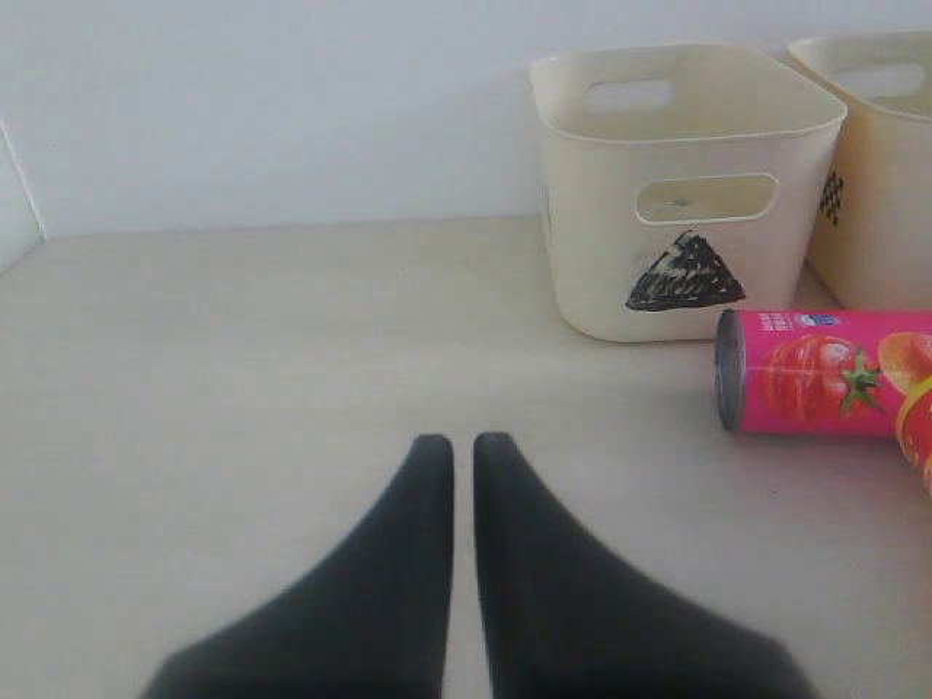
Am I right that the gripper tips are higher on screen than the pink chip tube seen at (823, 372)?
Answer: No.
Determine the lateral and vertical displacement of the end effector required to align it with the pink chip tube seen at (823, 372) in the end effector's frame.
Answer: In gripper coordinates, pointing the fingers straight at the pink chip tube seen at (823, 372) calls for a shift of 7.0 inches to the right and 3.1 inches down.
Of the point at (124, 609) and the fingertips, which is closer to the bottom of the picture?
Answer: The point at (124, 609) is nearer the bottom of the picture than the fingertips.
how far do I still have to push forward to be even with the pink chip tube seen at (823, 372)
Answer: Looks like 8.9 inches.
